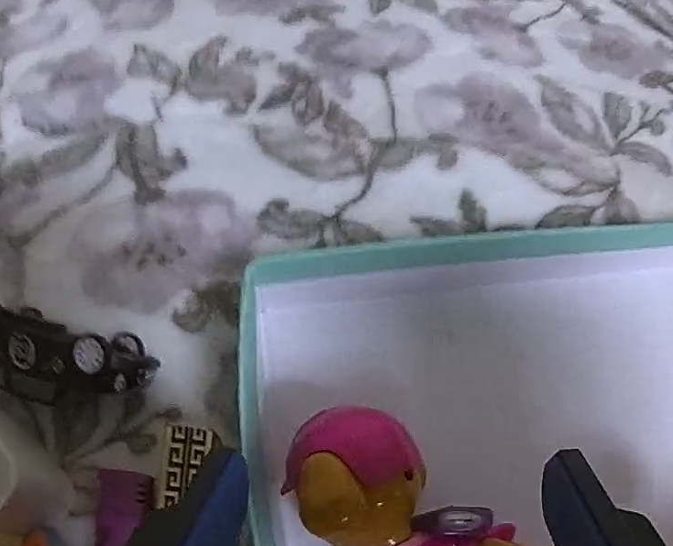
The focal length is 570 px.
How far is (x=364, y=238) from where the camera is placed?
220mm

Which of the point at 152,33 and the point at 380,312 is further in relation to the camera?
the point at 152,33

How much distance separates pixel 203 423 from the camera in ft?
0.593

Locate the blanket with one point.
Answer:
[197,75]

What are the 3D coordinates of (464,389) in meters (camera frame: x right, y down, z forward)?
(0.044, 0.040, 0.188)

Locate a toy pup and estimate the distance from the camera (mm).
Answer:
(394, 538), 138 mm

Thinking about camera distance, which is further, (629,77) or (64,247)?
(629,77)

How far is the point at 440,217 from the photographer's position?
0.225 metres

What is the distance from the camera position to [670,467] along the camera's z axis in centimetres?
17.4

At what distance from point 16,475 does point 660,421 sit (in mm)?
218

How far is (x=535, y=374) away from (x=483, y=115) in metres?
0.131

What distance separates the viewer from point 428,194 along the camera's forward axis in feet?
0.745

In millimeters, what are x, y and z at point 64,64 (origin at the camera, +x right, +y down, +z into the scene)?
(-149, -114, 267)

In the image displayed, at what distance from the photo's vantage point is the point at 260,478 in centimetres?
15.6

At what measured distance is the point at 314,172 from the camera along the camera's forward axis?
9.16 inches

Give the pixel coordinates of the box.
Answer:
(252, 396)

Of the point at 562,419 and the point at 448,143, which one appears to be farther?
the point at 448,143

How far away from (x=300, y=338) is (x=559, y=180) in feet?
0.438

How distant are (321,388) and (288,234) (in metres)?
0.064

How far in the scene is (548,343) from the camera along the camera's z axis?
0.198m
